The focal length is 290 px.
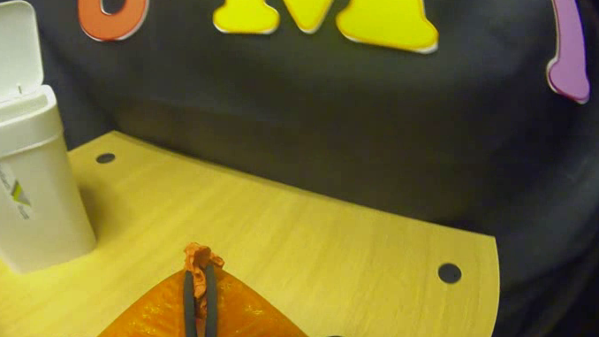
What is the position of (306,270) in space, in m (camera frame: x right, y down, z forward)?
(0.021, 0.183, 0.434)

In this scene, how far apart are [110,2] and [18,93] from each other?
13.35 inches

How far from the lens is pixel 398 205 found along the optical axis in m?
0.569

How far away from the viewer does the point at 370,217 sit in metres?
0.576

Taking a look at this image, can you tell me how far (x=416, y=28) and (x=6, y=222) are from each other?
659 mm

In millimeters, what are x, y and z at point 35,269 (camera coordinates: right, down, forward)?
(-399, 205, 279)

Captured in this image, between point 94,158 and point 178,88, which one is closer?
point 178,88

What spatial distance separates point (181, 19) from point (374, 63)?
35.9 centimetres

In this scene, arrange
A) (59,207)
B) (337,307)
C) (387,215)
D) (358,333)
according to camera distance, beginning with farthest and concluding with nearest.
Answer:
(387,215) → (337,307) → (358,333) → (59,207)

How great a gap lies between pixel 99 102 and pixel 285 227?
2.124 feet

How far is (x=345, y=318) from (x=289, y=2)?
0.535 metres

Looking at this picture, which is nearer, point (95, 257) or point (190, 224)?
point (95, 257)

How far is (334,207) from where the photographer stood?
0.590 metres

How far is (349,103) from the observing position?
45.3 centimetres

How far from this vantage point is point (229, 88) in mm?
496

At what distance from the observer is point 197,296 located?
4.24 inches

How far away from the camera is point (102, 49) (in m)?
0.518

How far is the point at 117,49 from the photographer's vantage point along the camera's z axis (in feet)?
1.661

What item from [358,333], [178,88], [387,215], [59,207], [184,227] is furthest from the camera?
[387,215]

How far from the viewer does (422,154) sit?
0.472m

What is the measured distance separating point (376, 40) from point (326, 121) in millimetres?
182

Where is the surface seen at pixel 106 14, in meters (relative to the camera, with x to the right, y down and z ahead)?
(-0.421, -0.423, 0.458)

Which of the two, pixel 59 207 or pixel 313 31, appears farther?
pixel 313 31
